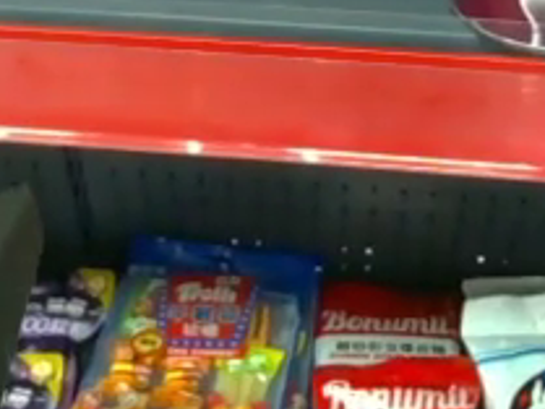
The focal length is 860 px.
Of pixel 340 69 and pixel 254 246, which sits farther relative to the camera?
pixel 254 246

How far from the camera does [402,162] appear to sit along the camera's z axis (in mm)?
292

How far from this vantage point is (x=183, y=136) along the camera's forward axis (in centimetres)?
30.1

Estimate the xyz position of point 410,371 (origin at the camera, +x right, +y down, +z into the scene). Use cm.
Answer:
(10.6, 12.8, 63.7)

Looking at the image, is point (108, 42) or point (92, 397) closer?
point (108, 42)

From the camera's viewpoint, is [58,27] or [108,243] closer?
[58,27]

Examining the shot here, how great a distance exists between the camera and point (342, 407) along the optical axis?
2.016 feet

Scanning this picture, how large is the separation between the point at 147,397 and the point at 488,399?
0.831ft

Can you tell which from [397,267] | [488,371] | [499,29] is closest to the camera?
[499,29]

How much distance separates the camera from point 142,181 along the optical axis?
72.4 cm

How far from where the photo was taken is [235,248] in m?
0.735

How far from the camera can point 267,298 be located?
0.698 m

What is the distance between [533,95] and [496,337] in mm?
398

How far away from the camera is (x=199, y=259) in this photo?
2.383 feet

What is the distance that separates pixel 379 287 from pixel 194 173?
0.612 ft

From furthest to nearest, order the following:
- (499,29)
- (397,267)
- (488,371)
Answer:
(397,267) > (488,371) > (499,29)

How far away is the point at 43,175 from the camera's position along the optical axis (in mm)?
738

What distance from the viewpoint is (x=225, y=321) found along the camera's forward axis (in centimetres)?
67.8

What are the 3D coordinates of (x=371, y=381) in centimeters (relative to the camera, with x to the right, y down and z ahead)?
(7.5, 13.4, 62.9)

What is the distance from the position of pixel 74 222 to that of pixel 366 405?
31.2cm

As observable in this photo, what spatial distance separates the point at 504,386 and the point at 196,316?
24.6 centimetres

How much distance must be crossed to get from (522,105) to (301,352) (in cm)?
42.2

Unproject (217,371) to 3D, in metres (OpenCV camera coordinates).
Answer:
(-0.041, 0.129, 0.649)
